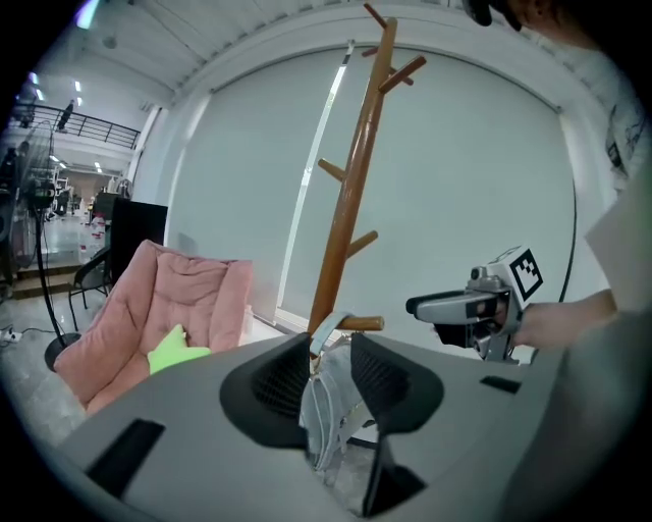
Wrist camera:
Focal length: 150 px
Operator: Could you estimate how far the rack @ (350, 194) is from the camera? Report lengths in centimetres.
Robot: 19.5 cm
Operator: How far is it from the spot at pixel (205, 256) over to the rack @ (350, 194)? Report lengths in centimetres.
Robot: 130.6 cm
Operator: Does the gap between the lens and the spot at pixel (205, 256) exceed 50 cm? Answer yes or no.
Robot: Yes
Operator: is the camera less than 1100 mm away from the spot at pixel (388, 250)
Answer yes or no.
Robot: Yes
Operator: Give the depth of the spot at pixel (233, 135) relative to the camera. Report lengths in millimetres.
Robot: 915 mm
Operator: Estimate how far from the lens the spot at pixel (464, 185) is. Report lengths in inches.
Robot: 20.2 in
